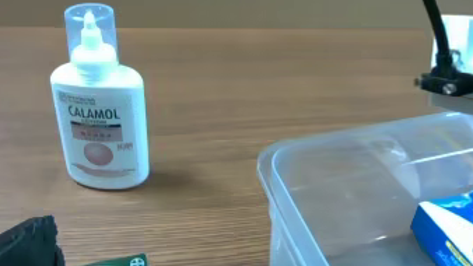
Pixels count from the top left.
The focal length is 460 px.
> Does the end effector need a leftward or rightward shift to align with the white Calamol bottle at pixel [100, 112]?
left
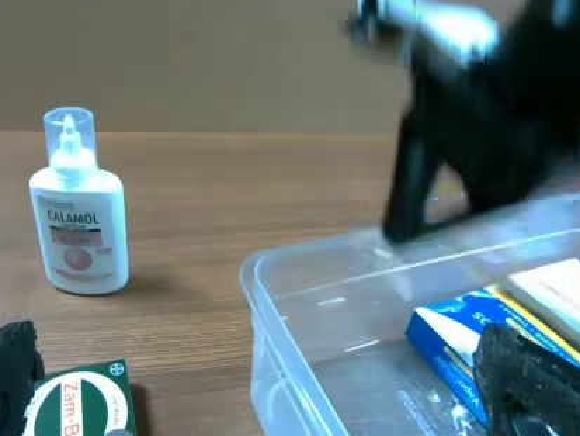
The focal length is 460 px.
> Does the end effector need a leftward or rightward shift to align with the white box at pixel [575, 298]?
right
